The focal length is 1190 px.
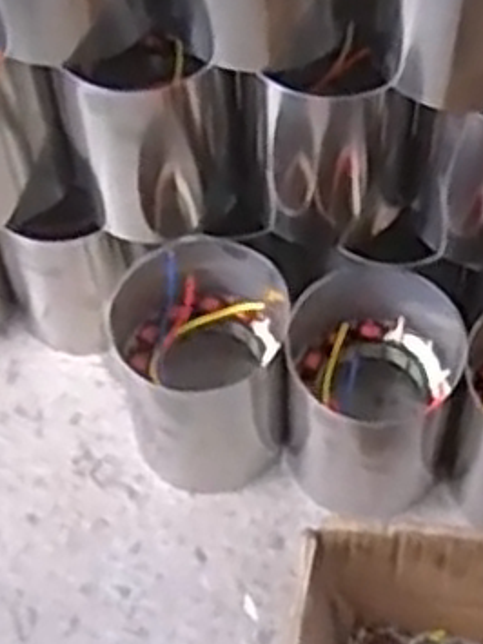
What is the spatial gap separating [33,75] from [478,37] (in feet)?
0.949

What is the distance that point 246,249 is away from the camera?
2.775ft

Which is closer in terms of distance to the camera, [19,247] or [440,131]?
[440,131]

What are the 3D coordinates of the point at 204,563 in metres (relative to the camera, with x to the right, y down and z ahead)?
(-0.025, 0.171, 0.892)

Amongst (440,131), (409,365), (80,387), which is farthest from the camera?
(80,387)

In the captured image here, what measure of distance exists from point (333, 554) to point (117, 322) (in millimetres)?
221

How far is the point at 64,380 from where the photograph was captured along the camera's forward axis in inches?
38.43

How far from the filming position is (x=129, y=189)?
2.765ft

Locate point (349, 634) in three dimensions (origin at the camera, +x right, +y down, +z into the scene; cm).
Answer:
(7.5, 20.9, 83.7)

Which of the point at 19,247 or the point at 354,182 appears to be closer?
the point at 354,182

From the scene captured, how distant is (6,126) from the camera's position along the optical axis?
2.692ft

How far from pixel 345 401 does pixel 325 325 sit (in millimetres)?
68

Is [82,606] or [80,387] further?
[80,387]

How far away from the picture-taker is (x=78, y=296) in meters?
0.939

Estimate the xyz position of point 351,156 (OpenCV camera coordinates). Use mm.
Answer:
(75, -113, 810)

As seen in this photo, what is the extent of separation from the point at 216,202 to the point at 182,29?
15.2 centimetres

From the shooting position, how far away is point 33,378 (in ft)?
3.209

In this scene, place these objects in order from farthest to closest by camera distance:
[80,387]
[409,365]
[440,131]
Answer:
[80,387]
[409,365]
[440,131]

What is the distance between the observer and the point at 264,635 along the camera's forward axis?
86.4cm

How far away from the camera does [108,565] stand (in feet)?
2.934

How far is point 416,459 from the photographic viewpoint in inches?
34.90

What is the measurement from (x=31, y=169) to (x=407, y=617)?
40.4 centimetres

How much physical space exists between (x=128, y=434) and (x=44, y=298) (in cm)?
12.7
